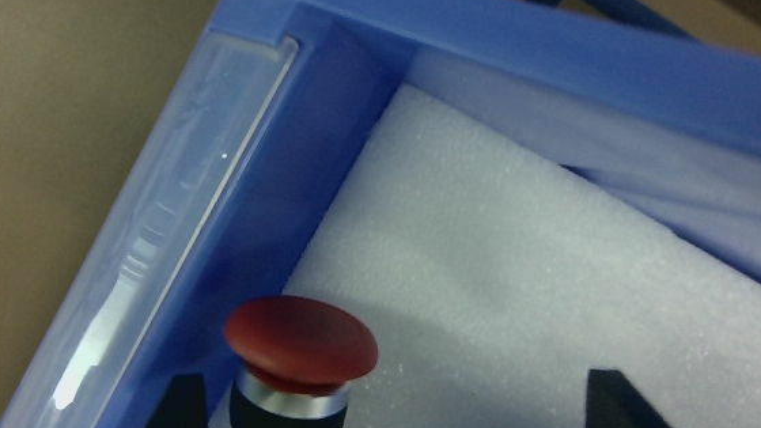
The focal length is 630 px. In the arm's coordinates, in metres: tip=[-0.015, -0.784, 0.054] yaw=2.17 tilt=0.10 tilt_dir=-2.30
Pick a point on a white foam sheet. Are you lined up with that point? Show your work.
White foam sheet: pixel (503, 279)
Spot straight below the gripper: (387, 358)
Gap right in the image ~ 0.034 m
Gap up in the image ~ 0.023 m
Image right, in the arm's axes = (cos(yaw), sin(yaw)) = (cos(2.17), sin(2.17)) = (-0.564, 0.826)
Image up, in the arm's axes = (-sin(yaw), cos(yaw)) = (-0.826, -0.564)
Move = gap right * image right + gap up * image up = 0.034 * (-0.564, 0.826) + 0.023 * (-0.826, -0.564) = (-0.038, 0.015) m
Goal = tip + move = (-0.015, -0.784) + (-0.038, 0.015) = (-0.053, -0.769) m
Length of the move = sqrt((-0.038)**2 + 0.015**2) = 0.041 m
Lined up (within 0.02 m)? 0.041 >= 0.02, so no
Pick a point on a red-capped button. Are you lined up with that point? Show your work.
Red-capped button: pixel (301, 344)
Spot straight below the gripper: (387, 358)
Gap right in the image ~ -0.022 m
Gap up in the image ~ 0.016 m
Image right, in the arm's axes = (cos(yaw), sin(yaw)) = (cos(2.17), sin(2.17)) = (-0.564, 0.826)
Image up, in the arm's axes = (-sin(yaw), cos(yaw)) = (-0.826, -0.564)
Move = gap right * image right + gap up * image up = -0.022 * (-0.564, 0.826) + 0.016 * (-0.826, -0.564) = (-0.001, -0.027) m
Goal = tip + move = (-0.015, -0.784) + (-0.001, -0.027) = (-0.016, -0.811) m
Length of the move = sqrt((-0.001)**2 + (-0.027)**2) = 0.027 m
Lined up (within 0.02 m)? 0.027 >= 0.02, so no
